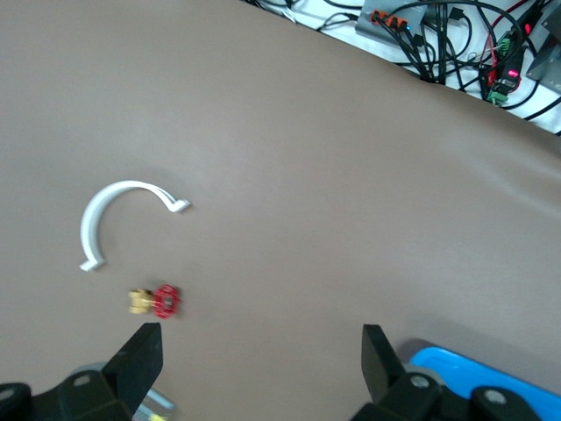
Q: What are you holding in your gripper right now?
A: Nothing that I can see
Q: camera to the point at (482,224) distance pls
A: about 53.6cm
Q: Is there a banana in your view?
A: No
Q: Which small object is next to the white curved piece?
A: The brass valve with a red handle
